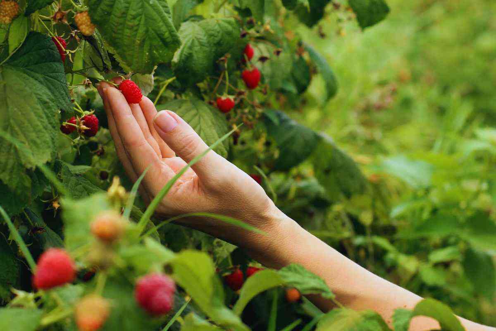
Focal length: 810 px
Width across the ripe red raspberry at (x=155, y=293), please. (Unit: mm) 20 millimeters or so.
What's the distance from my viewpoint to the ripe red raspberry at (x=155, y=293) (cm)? It's about 40 centimeters away.
